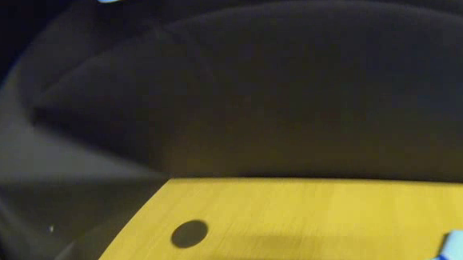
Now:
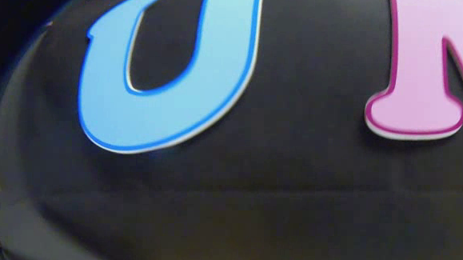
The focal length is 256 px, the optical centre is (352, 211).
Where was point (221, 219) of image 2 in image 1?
[259, 44]
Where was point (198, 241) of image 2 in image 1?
[218, 84]
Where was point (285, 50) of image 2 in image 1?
out of view
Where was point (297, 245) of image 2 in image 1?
[366, 83]
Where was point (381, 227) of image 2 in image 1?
out of view
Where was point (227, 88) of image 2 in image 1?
out of view
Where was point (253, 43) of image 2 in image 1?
out of view
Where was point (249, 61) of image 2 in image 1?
out of view
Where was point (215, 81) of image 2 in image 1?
out of view
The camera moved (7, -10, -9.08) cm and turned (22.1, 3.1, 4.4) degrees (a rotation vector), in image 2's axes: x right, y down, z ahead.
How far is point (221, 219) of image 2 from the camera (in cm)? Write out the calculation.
In image 1: (259, 44)
Lens distortion: too large to triangulate
Estimated depth ≈ 31.2 cm
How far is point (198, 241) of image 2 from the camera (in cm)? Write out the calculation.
In image 1: (218, 84)
Lens distortion: too large to triangulate
Estimated depth ≈ 32.9 cm
